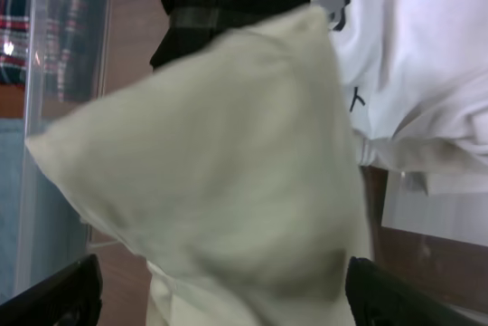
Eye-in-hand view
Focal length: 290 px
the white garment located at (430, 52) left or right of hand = Right.
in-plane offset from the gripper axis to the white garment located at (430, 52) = Right: 0.095 m, then up: 0.061 m.
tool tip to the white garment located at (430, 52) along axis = 0.076 m.
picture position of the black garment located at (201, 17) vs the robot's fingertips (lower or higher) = Higher.
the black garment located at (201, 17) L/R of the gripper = Left.
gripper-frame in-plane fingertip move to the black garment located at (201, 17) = Left: 0.018 m, then up: 0.077 m.
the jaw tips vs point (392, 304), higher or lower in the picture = Higher.
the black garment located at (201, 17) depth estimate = 0.180 m.
